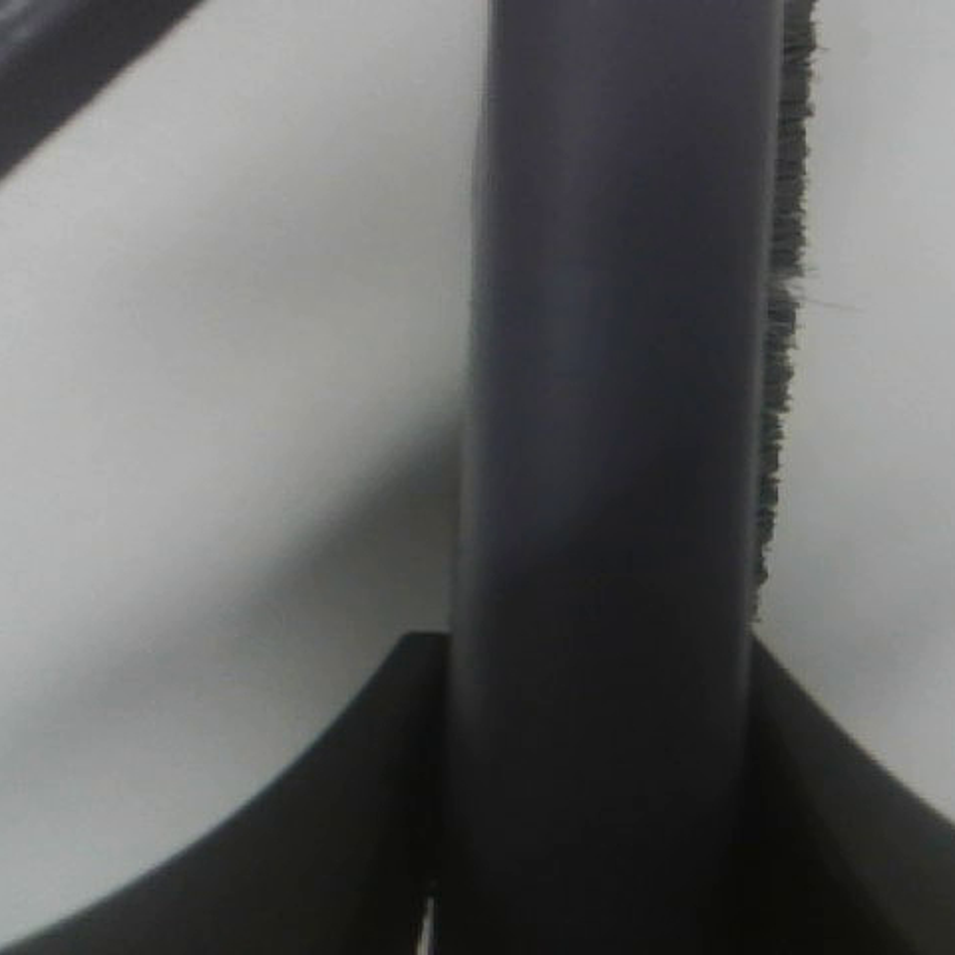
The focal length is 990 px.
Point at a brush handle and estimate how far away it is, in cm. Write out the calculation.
Position in the image: (623, 174)
Edge pixels: (466, 470), (756, 484)
Apparent size = √((756 − 466)² + (484 − 470)²) = 290 px
True size ≈ 2.9 cm
Depth = focal length × true size ÷ apparent size = 990 × 2.9 ÷ 290 = 9.9 cm
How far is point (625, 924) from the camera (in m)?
0.087
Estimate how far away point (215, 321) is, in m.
0.145
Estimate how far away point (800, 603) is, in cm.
18.7
